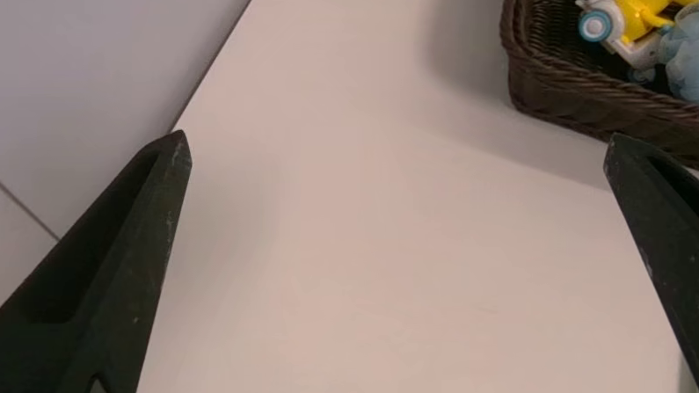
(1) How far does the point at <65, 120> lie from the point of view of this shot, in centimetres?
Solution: About 34.4 centimetres
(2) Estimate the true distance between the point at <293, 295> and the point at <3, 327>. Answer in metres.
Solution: About 0.340 metres
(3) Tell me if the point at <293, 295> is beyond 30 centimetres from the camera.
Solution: Yes
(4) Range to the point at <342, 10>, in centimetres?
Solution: About 53.4 centimetres
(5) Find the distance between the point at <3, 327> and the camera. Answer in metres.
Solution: About 0.074 metres
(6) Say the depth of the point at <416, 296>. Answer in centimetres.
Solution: About 41.4 centimetres
